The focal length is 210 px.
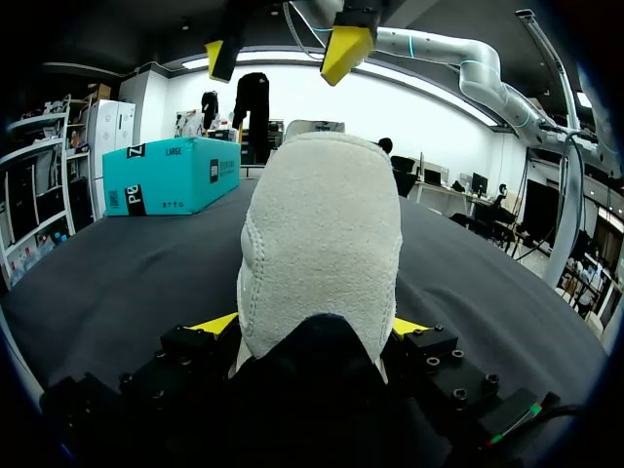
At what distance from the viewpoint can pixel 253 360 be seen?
0.223 ft

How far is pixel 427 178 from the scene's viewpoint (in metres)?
2.942

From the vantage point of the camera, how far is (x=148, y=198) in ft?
1.074

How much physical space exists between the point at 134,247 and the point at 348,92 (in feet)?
11.510

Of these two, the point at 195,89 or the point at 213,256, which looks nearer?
the point at 213,256

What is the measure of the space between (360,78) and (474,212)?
113.35 inches

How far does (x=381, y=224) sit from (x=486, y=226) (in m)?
3.405

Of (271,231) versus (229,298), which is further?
(229,298)

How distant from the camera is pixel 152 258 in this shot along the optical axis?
0.197 m

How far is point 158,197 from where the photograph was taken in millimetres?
330

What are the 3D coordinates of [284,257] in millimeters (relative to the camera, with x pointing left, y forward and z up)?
(8, 60, -6)

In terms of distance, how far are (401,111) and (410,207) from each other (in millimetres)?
3251

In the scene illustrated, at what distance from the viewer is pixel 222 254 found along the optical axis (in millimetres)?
229

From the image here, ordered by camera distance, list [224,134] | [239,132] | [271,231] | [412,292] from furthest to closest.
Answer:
[224,134]
[239,132]
[412,292]
[271,231]

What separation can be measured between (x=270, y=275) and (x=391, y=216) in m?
0.042

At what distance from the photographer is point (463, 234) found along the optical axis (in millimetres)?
400

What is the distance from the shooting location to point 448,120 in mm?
2801

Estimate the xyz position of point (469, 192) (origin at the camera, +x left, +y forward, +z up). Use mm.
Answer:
(-3040, 3001, 887)

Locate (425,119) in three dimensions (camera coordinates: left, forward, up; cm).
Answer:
(-207.1, 281.9, 215.0)

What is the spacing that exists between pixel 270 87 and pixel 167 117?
189.9 centimetres

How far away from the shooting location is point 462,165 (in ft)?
10.337

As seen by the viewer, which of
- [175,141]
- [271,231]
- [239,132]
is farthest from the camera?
[239,132]

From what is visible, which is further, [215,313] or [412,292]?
[412,292]
